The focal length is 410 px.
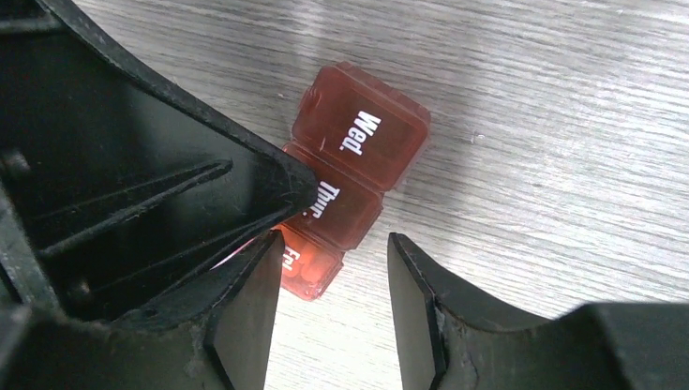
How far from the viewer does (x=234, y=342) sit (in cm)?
8.6

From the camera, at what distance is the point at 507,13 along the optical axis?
0.404ft

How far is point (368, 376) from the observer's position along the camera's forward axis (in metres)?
0.202

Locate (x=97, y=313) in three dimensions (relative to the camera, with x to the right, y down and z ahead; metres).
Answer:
(-0.055, 0.026, 0.089)

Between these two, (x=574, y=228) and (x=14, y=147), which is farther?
(x=574, y=228)

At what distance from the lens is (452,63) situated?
0.133 meters

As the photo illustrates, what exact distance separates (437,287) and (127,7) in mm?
153

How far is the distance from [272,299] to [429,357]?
68 mm

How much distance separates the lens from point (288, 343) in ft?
0.679

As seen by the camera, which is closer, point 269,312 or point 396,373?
point 269,312

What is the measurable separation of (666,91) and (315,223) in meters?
0.116

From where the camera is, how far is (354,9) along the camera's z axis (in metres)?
0.134

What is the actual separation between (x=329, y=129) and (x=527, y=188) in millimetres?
73

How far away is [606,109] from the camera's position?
5.00 inches

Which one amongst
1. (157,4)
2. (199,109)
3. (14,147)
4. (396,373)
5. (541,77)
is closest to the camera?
(14,147)

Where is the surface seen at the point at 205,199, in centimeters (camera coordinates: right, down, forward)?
(-3.7, 0.1, 10.8)

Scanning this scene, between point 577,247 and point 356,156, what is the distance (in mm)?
89

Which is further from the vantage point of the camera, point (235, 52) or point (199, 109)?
point (235, 52)

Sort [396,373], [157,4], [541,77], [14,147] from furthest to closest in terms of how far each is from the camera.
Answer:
[396,373], [157,4], [541,77], [14,147]

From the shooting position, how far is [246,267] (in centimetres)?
10.6

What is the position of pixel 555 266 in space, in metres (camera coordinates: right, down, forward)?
(0.079, 0.027, 0.153)

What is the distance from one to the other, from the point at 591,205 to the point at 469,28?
2.91 inches

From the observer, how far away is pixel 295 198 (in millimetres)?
130
